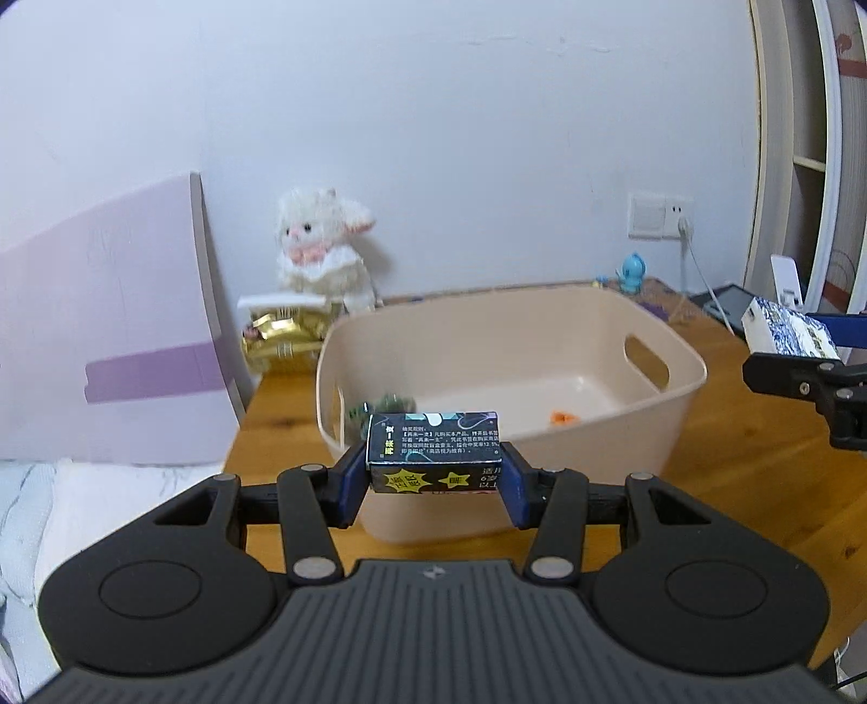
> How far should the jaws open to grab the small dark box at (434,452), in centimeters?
Approximately 2.8 cm
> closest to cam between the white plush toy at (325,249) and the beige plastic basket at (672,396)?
The beige plastic basket
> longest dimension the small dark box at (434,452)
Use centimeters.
Approximately 4.5 cm
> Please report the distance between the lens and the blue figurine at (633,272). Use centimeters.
Approximately 67.5 cm
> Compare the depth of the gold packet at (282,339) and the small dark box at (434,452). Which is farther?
The gold packet
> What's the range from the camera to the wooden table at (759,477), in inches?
Approximately 11.6 in
